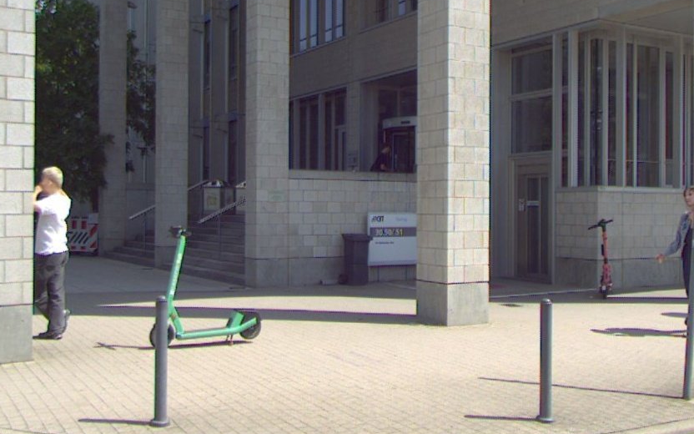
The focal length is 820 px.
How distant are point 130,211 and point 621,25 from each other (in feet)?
43.4

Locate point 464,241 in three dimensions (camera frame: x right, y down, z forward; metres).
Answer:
(1.42, 0.29, 10.09)

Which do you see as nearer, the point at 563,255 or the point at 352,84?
the point at 563,255

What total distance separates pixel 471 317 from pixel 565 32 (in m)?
7.54

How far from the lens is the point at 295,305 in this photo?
10.9 metres

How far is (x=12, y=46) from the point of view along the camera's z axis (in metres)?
7.35

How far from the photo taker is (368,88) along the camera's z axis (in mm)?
22247

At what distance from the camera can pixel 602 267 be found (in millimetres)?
14100

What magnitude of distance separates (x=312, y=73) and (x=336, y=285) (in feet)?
35.1

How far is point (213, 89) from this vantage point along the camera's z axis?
31604 millimetres

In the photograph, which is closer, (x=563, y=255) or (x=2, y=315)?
(x=2, y=315)

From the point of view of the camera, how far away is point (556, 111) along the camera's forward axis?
1596 cm

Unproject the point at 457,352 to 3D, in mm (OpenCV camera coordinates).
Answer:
(1095, 1293, 8207)

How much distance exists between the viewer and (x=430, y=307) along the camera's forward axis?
33.3 ft

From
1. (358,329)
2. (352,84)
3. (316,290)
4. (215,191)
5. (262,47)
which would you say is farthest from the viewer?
(215,191)

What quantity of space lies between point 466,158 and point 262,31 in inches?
239

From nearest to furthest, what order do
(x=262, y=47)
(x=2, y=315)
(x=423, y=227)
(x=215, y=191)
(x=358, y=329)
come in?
(x=2, y=315) → (x=358, y=329) → (x=423, y=227) → (x=262, y=47) → (x=215, y=191)

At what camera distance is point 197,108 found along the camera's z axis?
112 ft

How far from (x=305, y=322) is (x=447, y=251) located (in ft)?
6.24

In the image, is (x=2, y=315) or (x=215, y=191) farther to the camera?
(x=215, y=191)

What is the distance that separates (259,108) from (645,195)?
24.4 ft

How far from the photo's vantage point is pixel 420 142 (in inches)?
404

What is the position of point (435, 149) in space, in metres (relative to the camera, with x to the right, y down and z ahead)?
(1.08, -0.79, 10.00)
